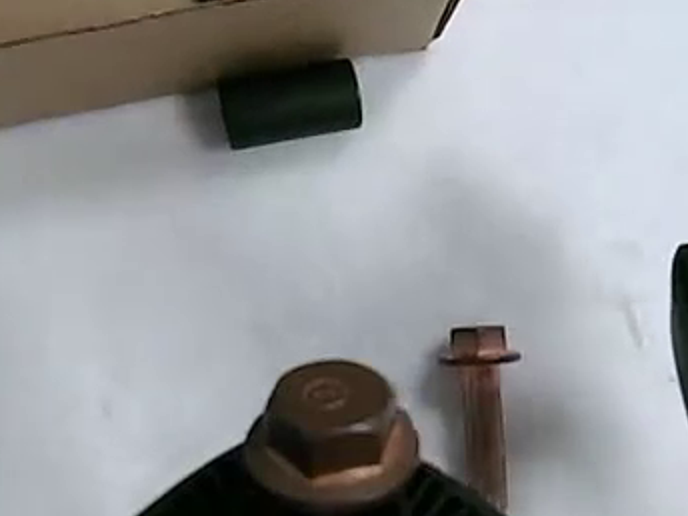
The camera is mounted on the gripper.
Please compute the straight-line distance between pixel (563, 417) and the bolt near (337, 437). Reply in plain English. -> I'd say 17.8 centimeters.
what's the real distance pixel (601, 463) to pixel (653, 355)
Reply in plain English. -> Best guess: 3.9 centimeters.
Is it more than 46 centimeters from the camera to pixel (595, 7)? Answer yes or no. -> no
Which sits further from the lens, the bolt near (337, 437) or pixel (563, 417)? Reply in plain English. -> Pixel (563, 417) is the more distant one.
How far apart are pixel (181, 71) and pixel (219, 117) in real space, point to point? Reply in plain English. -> It's about 2.1 centimeters.
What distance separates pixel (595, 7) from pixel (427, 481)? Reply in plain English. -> About 23.3 centimeters apart.
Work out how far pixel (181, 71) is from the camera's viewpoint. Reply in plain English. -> Looks like 28.1 centimeters.
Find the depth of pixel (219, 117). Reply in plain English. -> About 29.7 centimeters from the camera.
